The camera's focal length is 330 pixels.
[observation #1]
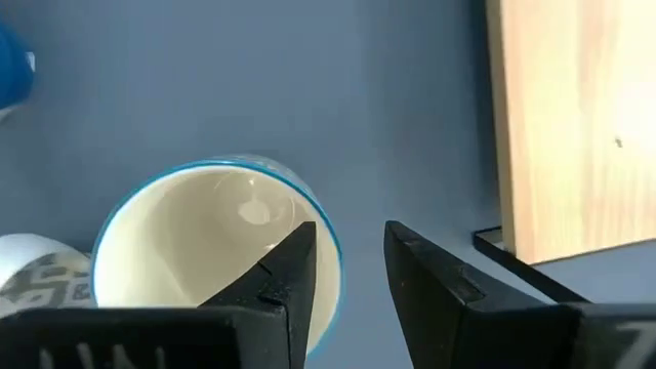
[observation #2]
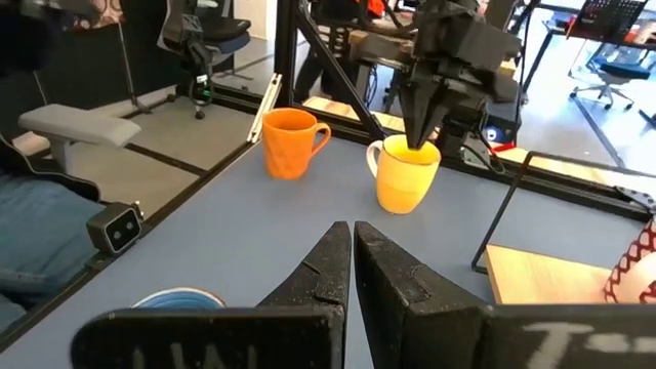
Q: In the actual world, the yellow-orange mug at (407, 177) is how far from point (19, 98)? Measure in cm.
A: 267.6
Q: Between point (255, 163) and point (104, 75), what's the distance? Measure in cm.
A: 258.1
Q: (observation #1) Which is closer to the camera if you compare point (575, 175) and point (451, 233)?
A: point (575, 175)
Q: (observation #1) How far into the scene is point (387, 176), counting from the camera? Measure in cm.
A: 21.7
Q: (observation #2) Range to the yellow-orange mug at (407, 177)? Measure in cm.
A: 48.3
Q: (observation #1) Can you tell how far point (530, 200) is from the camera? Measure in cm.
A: 18.5
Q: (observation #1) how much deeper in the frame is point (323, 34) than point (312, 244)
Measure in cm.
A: 11.0
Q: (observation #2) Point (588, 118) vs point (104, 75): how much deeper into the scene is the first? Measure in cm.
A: 119.5
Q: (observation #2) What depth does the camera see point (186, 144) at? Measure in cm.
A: 236.7
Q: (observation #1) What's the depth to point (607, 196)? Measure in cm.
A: 18.9
